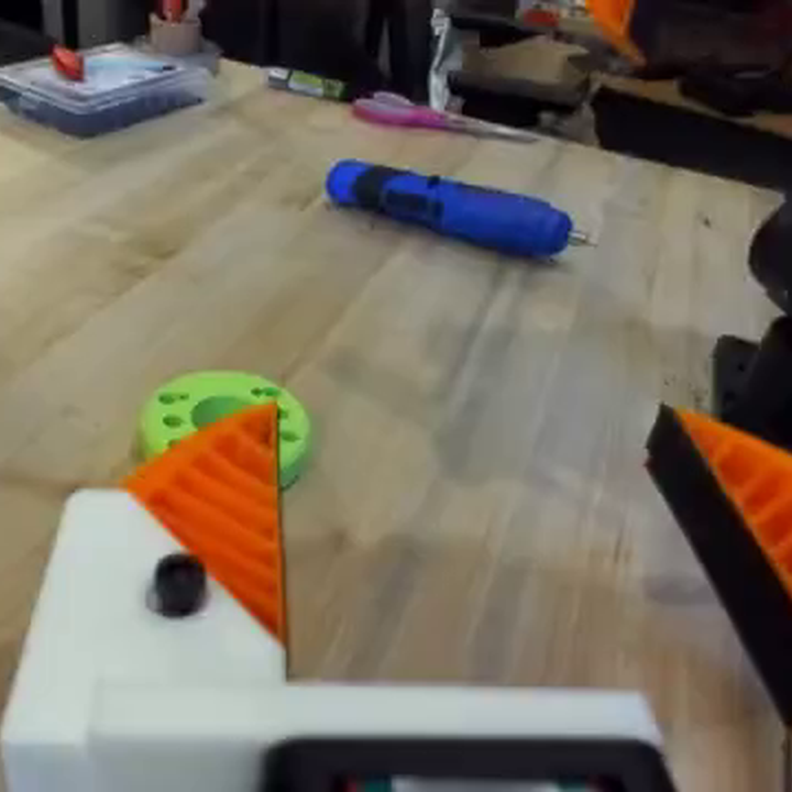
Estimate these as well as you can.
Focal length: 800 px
How wide does the hand have to open to take the blue screwdriver?
1. 15 centimeters
2. 4 centimeters
3. 8 centimeters
Answer: 2. 4 centimeters
how long is the blue screwdriver
1. 21 centimeters
2. 39 centimeters
Answer: 1. 21 centimeters
